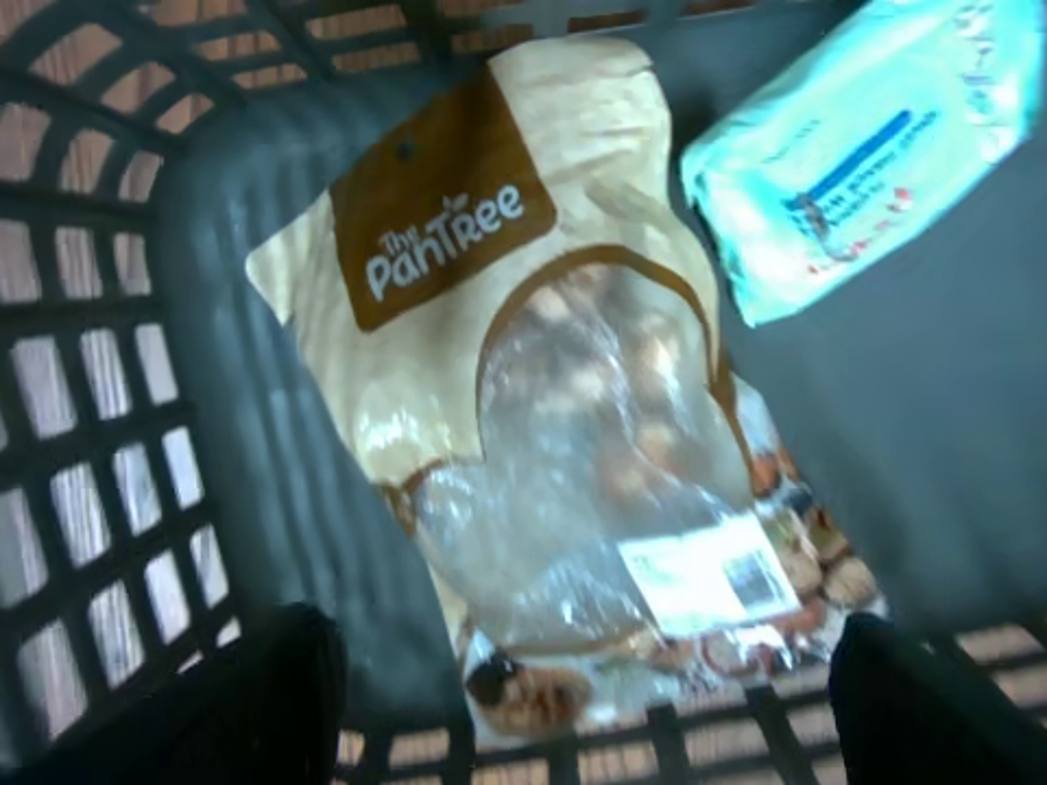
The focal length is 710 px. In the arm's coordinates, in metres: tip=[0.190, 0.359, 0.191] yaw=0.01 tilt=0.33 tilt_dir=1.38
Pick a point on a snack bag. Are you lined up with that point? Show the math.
Snack bag: pixel (535, 371)
Spot straight below the gripper: (552, 455)
Offset right in the image ≈ -0.005 m
Offset up in the image ≈ 0.025 m
Image right, in the arm's axes = (cos(yaw), sin(yaw)) = (cos(0.01), sin(0.01)) = (1.000, 0.010)
Image up, in the arm's axes = (-sin(yaw), cos(yaw)) = (-0.010, 1.000)
Move = offset right * image right + offset up * image up = -0.005 * (1.000, 0.010) + 0.025 * (-0.010, 1.000) = (-0.005, 0.025) m
Target = tip + move = (0.190, 0.359) + (-0.005, 0.025) = (0.185, 0.384) m
Length of the move = sqrt((-0.005)^2 + 0.025^2) = 0.025 m
Lined up (within 0.02 m)? 0.025 >= 0.02, so no
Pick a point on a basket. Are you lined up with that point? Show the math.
Basket: pixel (11, 328)
Spot straight below the gripper: (552, 455)
Offset right in the image ≈ -0.135 m
Offset up in the image ≈ 0.037 m
Image right, in the arm's axes = (cos(yaw), sin(yaw)) = (cos(0.01), sin(0.01)) = (1.000, 0.010)
Image up, in the arm's axes = (-sin(yaw), cos(yaw)) = (-0.010, 1.000)
Move = offset right * image right + offset up * image up = -0.135 * (1.000, 0.010) + 0.037 * (-0.010, 1.000) = (-0.135, 0.036) m
Target = tip + move = (0.190, 0.359) + (-0.135, 0.036) = (0.055, 0.395) m
Length of the move = sqrt((-0.135)^2 + 0.036^2) = 0.140 m
Lined up (within 0.02 m)? 0.140 >= 0.02, so no
